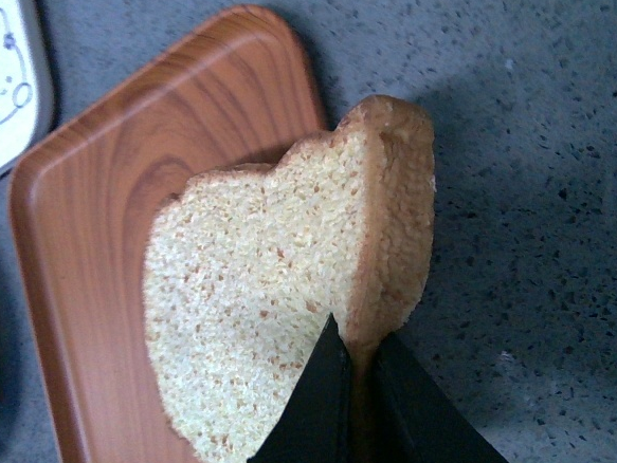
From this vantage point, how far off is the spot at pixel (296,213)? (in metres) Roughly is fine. 0.12 m
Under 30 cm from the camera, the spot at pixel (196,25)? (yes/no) yes
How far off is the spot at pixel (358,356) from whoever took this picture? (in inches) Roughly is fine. 3 in
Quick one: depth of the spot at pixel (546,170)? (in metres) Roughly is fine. 0.12 m
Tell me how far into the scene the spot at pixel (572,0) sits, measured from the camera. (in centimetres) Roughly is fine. 12 cm
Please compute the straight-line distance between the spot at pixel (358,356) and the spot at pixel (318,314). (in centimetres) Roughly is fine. 3 cm
